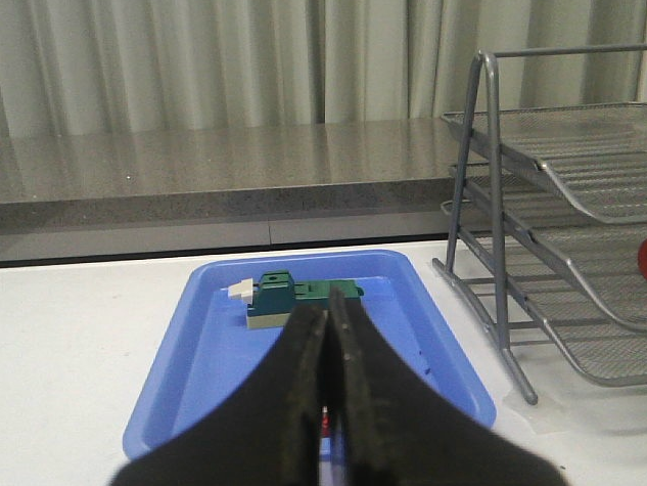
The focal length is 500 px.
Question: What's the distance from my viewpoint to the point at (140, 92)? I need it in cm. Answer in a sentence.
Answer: In this image, the depth of the point at (140, 92) is roughly 119.3 centimetres.

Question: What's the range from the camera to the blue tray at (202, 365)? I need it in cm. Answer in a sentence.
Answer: The blue tray at (202, 365) lies at roughly 47.5 centimetres from the camera.

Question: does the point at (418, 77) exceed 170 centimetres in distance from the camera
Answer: No

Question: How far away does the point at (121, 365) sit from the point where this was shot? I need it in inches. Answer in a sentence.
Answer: In camera coordinates, the point at (121, 365) has a depth of 19.3 inches.

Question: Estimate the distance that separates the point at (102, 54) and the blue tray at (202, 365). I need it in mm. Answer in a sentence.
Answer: The distance separating the point at (102, 54) and the blue tray at (202, 365) is roughly 988 millimetres.

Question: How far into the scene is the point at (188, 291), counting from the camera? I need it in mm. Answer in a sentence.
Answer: From the viewpoint of this photo, the point at (188, 291) is 560 millimetres away.

